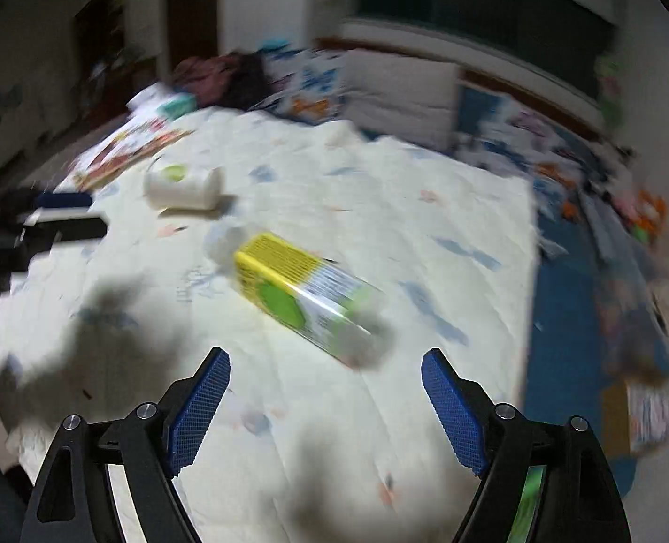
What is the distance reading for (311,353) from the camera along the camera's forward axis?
0.223 metres

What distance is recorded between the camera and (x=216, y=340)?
0.221 metres

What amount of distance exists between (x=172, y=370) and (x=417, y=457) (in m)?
0.201

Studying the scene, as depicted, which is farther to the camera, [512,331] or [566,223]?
[566,223]

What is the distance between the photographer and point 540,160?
1031mm

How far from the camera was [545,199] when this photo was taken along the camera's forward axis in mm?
1007

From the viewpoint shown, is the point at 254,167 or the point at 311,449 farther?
the point at 254,167

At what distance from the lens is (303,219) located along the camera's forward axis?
332 millimetres

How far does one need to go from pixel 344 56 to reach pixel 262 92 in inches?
21.38

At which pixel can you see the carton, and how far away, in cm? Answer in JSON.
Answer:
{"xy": [304, 290], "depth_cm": 19.6}

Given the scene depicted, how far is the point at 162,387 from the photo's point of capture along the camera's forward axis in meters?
0.187

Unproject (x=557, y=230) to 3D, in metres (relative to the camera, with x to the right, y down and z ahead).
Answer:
(0.946, -0.177, 0.952)

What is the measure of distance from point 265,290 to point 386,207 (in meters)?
0.211

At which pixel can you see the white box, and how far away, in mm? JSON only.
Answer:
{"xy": [181, 184], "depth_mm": 288}

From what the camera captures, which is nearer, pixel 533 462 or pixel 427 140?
pixel 533 462

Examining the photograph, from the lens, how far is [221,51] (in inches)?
65.66

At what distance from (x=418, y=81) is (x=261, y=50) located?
1.102 metres

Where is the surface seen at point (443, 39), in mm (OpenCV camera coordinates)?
(806, -1681, 1472)

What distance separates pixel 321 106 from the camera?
1401 millimetres
